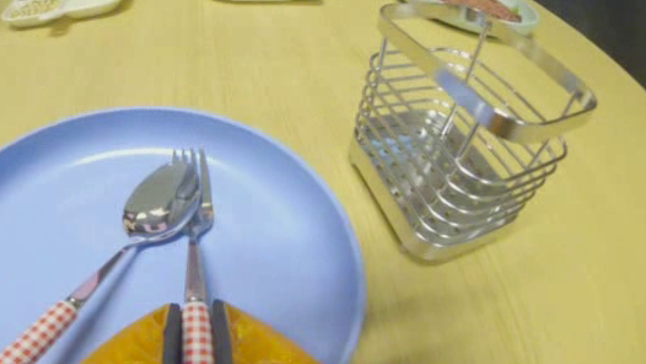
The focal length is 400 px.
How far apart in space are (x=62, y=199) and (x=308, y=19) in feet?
1.022

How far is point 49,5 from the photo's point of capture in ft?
1.083

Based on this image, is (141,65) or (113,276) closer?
(113,276)

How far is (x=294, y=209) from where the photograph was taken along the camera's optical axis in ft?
0.630

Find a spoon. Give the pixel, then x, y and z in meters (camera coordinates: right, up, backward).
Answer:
(156, 203), at (-0.079, -0.013, -0.181)

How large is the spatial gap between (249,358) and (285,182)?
4.23 inches

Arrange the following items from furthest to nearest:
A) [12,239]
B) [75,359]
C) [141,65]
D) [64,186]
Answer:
[141,65] → [64,186] → [12,239] → [75,359]

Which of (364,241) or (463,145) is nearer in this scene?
(463,145)

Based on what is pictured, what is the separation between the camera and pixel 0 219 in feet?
0.528

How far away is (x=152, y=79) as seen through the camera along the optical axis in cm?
27.9

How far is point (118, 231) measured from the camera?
177mm

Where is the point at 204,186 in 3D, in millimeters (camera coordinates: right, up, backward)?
(-60, -3, -201)

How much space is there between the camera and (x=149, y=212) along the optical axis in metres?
0.177

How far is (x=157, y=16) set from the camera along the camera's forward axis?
0.357m

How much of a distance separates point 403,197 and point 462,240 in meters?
0.039

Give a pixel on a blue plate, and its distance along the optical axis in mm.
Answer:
(20, 234), 160 mm

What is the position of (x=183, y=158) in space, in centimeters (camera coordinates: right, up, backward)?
(-7.5, 1.5, -20.7)

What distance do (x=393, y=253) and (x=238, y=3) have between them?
1.148 feet

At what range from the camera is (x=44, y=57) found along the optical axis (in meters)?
0.286

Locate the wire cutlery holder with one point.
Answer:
(462, 137)
